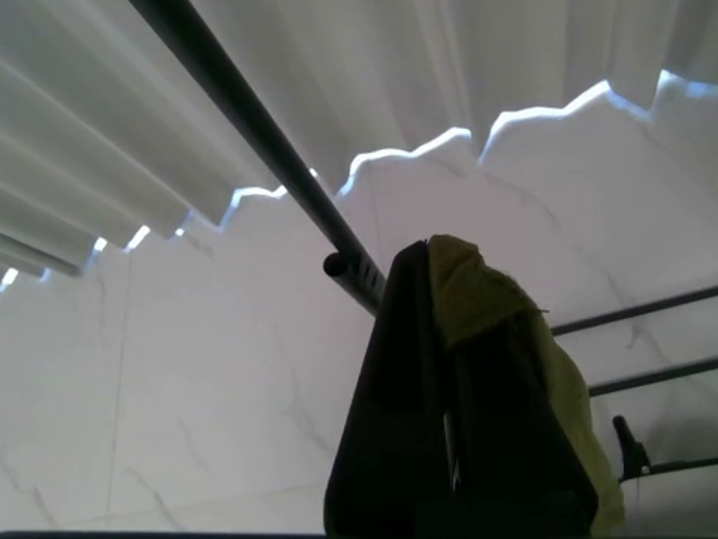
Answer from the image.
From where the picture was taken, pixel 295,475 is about 44.9 inches away.
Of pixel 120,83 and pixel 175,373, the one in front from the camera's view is pixel 120,83.
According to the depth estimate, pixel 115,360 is 56.3 inches from the camera.
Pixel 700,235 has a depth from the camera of 41.0 inches.
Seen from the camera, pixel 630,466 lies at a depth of 34.0 inches.
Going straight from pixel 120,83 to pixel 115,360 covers 30.5 inches.
